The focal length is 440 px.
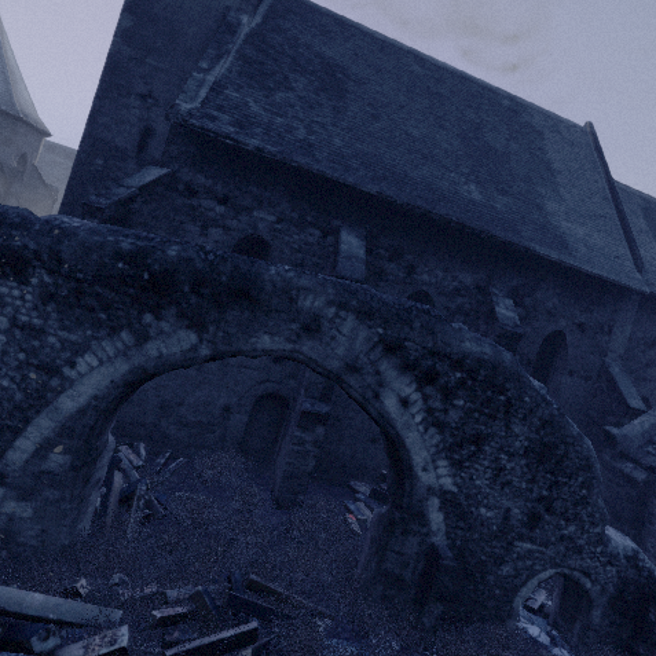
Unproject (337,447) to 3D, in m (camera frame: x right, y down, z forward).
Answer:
(0.28, 2.93, 11.28)

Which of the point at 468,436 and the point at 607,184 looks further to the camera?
the point at 607,184

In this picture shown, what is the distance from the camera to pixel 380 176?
10.5 metres

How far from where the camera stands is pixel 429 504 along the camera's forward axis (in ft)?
22.6

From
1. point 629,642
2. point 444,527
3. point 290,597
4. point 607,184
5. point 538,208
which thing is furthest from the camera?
point 607,184

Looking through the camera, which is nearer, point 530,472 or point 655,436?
point 530,472

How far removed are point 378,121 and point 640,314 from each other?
32.4ft

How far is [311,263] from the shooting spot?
10465 mm

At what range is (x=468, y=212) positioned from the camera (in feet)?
36.1

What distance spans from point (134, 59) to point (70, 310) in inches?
344

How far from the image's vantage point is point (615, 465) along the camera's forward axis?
10.7m

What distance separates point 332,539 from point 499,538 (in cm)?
320

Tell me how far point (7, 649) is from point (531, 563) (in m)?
6.89

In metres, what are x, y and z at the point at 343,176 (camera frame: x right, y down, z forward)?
(0.36, -3.46, 9.74)

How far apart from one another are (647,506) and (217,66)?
14462 mm

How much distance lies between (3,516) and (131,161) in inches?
342

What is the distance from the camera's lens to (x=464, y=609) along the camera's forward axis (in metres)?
7.18

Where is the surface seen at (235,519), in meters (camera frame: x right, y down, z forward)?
(-1.60, 3.37, 8.36)

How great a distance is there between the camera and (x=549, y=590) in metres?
8.90

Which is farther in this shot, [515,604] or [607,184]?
[607,184]

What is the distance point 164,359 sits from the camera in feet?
20.3

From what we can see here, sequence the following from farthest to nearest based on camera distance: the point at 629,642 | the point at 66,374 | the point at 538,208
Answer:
1. the point at 538,208
2. the point at 629,642
3. the point at 66,374

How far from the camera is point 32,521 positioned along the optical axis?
6.34m
